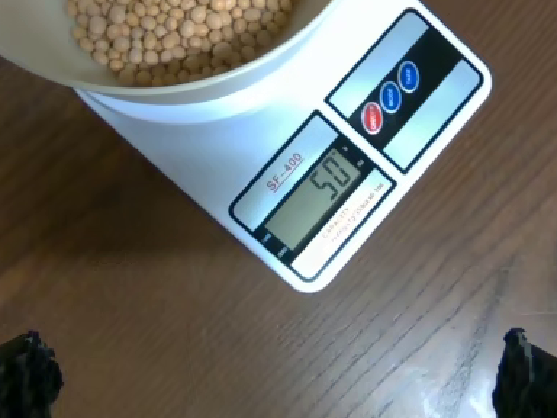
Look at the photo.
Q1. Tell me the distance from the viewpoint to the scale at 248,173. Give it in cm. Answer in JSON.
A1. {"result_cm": 23.5}

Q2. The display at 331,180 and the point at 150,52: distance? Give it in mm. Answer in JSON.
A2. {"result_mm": 105}

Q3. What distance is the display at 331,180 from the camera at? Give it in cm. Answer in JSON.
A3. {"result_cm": 23.8}

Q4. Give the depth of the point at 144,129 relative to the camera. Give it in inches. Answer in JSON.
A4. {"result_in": 9.3}

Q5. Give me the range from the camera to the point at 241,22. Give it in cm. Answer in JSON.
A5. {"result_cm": 21.6}

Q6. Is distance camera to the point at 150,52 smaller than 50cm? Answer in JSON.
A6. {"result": true}

